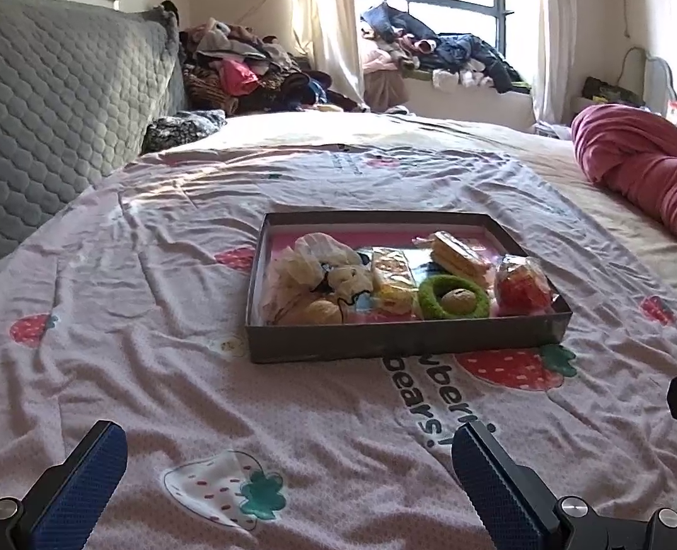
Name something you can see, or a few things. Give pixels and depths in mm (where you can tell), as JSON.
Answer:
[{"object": "green ring", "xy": [454, 298]}, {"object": "shallow dark tray", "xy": [406, 338], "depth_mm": 313}]

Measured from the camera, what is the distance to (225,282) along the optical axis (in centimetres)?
40.7

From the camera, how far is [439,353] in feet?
1.067

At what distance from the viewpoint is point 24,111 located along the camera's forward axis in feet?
1.816

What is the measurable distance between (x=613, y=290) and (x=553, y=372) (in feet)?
0.731

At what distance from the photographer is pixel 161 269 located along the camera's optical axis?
1.386ft

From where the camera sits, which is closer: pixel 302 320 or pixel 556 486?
pixel 556 486

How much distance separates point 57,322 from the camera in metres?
0.317

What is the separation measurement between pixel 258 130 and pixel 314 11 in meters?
1.535

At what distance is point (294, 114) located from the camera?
1565mm

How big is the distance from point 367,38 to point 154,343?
2834 mm

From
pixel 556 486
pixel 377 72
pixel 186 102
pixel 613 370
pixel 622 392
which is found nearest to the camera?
pixel 556 486

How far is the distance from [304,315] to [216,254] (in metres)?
0.193

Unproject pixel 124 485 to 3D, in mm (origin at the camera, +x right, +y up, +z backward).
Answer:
(-129, -128, -186)

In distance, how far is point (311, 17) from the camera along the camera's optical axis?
2.155m

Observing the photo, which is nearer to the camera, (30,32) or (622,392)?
(622,392)

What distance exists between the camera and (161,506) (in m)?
0.180

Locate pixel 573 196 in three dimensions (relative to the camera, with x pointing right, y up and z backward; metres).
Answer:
(0.526, 0.183, -0.745)
